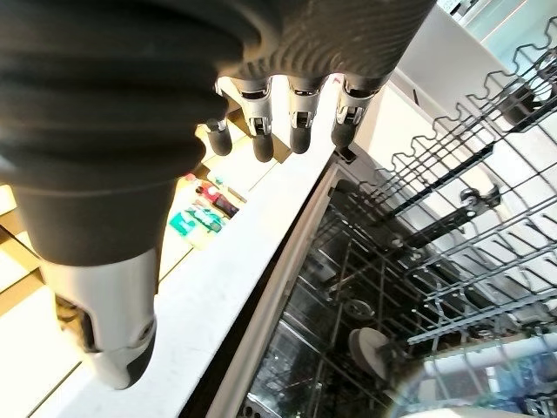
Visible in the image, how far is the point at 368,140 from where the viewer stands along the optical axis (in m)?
0.677

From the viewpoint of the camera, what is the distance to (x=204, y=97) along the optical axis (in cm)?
6.1

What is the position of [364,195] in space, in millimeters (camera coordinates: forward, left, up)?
(614, -220, 60)

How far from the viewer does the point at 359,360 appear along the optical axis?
1.175 ft

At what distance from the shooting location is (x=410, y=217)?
23.00 inches

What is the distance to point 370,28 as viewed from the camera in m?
0.075

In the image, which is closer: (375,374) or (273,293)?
(273,293)

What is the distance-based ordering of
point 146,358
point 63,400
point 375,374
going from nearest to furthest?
point 146,358 < point 63,400 < point 375,374

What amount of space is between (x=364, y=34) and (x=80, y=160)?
79mm

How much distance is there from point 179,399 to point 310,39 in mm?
156

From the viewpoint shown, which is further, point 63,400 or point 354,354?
point 354,354

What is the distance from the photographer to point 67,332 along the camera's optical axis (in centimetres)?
6.8

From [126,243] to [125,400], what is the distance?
0.103m

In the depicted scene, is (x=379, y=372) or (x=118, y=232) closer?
(x=118, y=232)

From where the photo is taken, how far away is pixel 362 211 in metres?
0.617

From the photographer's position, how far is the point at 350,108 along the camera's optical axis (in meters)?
0.144

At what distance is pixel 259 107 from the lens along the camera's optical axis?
0.163 m

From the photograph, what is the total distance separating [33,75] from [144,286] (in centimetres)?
4.8

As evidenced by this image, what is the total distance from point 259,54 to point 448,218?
595mm

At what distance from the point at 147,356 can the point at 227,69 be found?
82 mm

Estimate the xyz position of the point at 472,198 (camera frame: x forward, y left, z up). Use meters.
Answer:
(0.522, -0.390, 0.044)

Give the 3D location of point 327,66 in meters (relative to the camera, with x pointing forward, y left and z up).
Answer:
(0.092, -0.021, 0.052)

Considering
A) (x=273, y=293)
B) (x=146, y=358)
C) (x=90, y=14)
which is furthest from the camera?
(x=273, y=293)
